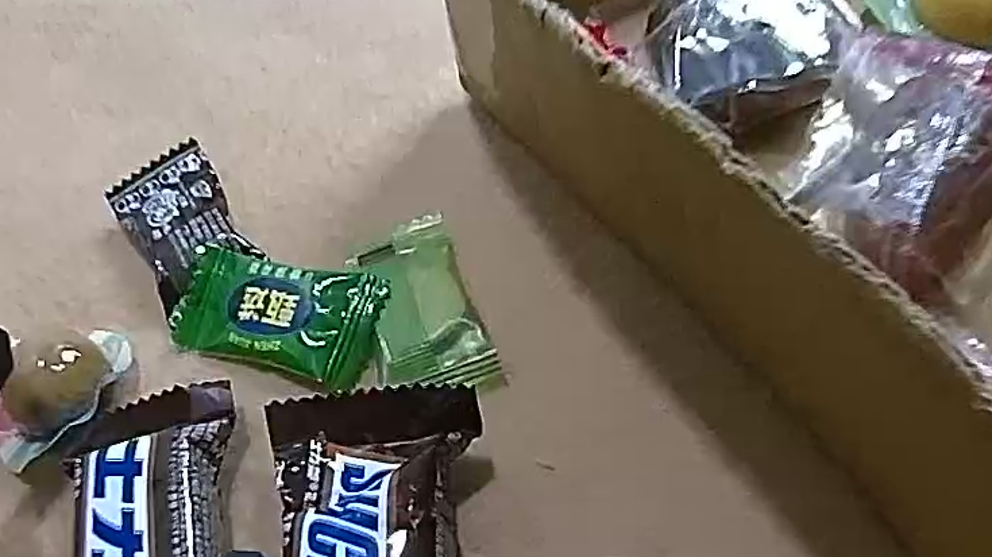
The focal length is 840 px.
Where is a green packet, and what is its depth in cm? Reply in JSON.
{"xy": [249, 310], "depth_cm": 18.1}
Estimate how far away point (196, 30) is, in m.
0.25
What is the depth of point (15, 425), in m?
0.18
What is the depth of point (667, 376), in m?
0.16
